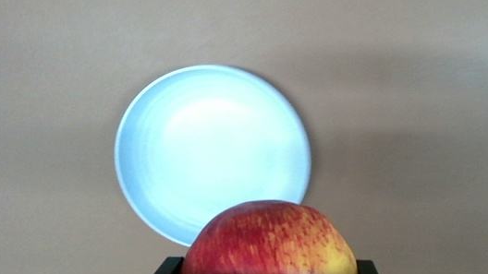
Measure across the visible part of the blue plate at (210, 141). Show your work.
Physical span ≈ 19.9 cm
Edges: (119, 182), (297, 113)
Span in the image = √((297 − 119)² + (182 − 113)²) = 191 px
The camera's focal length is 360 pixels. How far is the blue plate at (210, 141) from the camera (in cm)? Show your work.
Depth = focal length × physical span ÷ span in the image = 360 × 19.9 ÷ 191 = 37.5 cm
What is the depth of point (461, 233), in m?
0.422
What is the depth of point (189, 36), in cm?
36.2
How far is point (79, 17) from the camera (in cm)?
35.7
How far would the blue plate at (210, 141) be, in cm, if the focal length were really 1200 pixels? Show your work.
Depth = focal length × physical span ÷ span in the image = 1200 × 19.9 ÷ 191 = 125.0 cm
